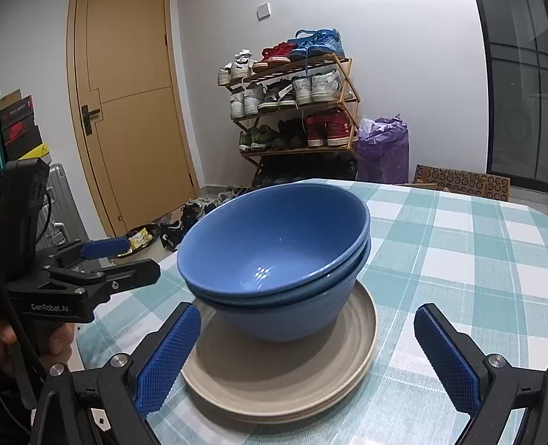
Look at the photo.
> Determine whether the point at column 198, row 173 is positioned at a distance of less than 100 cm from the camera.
No
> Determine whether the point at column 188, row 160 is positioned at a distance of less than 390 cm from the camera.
Yes
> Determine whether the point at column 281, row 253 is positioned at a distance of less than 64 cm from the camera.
Yes
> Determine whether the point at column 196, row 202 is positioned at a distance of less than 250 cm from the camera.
Yes
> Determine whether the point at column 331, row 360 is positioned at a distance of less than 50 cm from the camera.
Yes
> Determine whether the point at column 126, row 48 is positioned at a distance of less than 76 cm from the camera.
No
